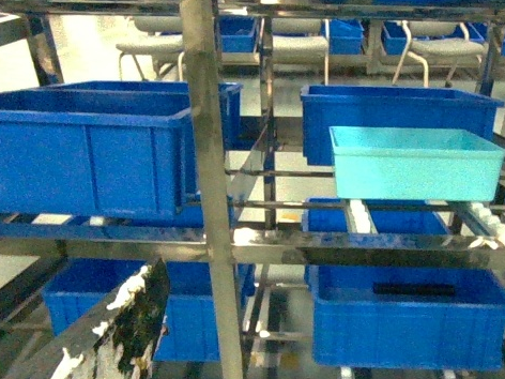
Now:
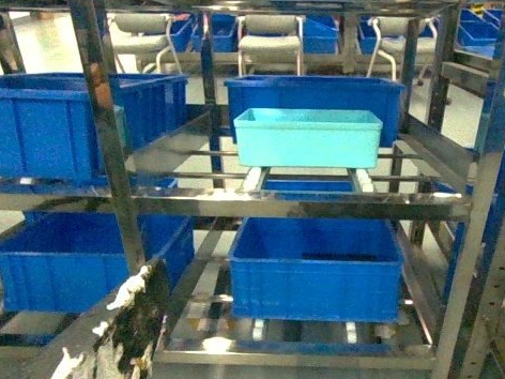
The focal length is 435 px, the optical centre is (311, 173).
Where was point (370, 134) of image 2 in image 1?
[491, 163]
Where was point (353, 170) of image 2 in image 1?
[466, 203]
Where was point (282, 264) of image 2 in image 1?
[376, 308]
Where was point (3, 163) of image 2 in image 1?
[73, 200]
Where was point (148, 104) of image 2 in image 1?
hidden
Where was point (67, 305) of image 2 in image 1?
hidden
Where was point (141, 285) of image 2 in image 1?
on the gripper
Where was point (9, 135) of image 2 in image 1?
[80, 167]
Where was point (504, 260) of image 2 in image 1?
out of view
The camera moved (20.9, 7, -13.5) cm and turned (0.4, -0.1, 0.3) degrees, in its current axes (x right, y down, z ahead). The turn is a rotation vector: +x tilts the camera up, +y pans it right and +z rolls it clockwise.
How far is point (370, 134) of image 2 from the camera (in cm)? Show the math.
Match in image 1: (491, 163)
Lens distortion: small
With the camera's turn undone = (491, 163) rotated by (-0.4, 0.1, -0.3) degrees = (492, 165)
Disparity in x = 492 − 370 = 122 px
Pixels from centre = 492 − 311 = 181 px
Depth = (focal length × move right − pixels from centre × move ahead) / disparity = (435 × 20.9 − 181 × (-13.5)) / 122 = (9091.5 − (-2443.5)) / 122 = 11535 / 122 = 94.5 cm
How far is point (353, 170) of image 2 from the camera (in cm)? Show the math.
Match in image 1: (466, 203)
Lens distortion: small
With the camera's turn undone = (466, 203) rotated by (-0.4, 0.1, -0.3) degrees = (467, 205)
Disparity in x = 467 − 353 = 114 px
Pixels from centre = 467 − 311 = 156 px
Depth = (focal length × move right − pixels from centre × move ahead) / disparity = (435 × 20.9 − 156 × (-13.5)) / 114 = (9091.5 − (-2106)) / 114 = 11197.5 / 114 = 98.2 cm
